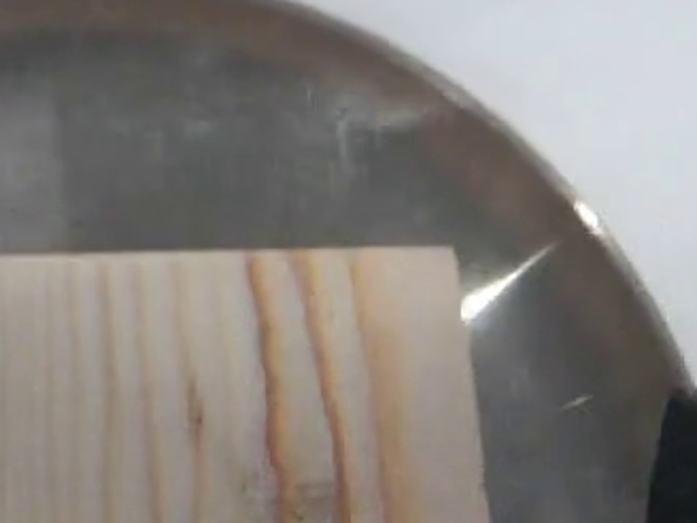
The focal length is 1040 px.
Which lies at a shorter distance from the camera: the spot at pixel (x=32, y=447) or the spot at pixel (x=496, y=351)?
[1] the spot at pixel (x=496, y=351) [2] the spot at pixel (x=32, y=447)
[2] the spot at pixel (x=32, y=447)
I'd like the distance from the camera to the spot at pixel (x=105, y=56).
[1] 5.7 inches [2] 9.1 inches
[2] 9.1 inches
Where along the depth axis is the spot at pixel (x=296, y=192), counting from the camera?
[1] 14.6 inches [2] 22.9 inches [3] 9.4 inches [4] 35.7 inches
[3] 9.4 inches
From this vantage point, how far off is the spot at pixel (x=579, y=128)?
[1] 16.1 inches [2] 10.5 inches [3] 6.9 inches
[2] 10.5 inches
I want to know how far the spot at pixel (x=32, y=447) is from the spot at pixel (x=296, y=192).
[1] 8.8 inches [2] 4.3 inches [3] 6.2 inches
[2] 4.3 inches
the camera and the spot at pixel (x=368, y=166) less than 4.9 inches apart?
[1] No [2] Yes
[1] No
